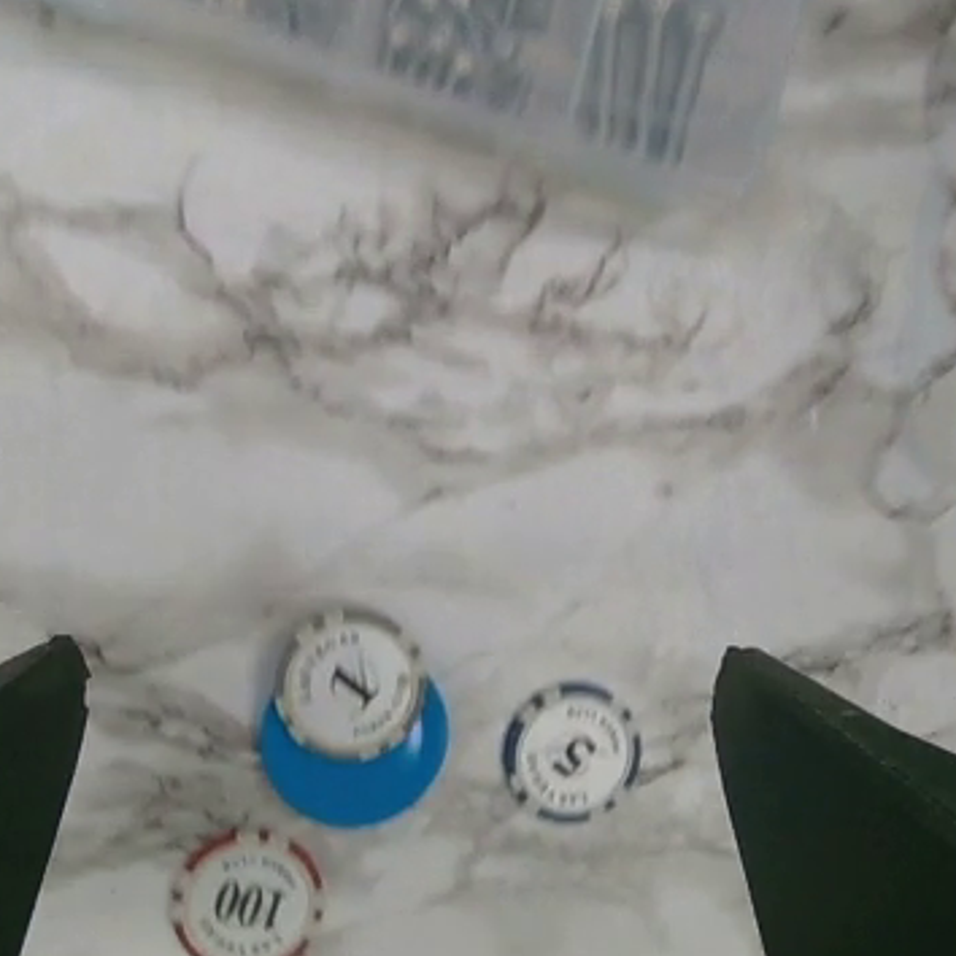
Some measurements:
How far off is the blue disc at (357, 773) from whoever took this picture?
11.1 in.
To grab the blue disc at (357, 773), do I steer left or right?
Left.
